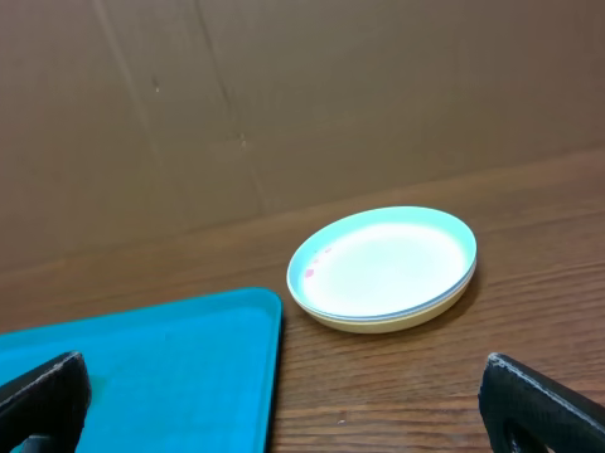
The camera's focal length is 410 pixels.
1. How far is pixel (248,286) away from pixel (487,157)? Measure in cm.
37.6 cm
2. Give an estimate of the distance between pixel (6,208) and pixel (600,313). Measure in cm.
85.7 cm
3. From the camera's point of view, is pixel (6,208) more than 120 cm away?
no
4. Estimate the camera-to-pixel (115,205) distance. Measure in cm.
68.1 cm
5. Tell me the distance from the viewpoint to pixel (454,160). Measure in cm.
59.0 cm
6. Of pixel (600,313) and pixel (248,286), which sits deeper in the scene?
pixel (248,286)
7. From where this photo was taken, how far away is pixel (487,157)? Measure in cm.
58.4 cm
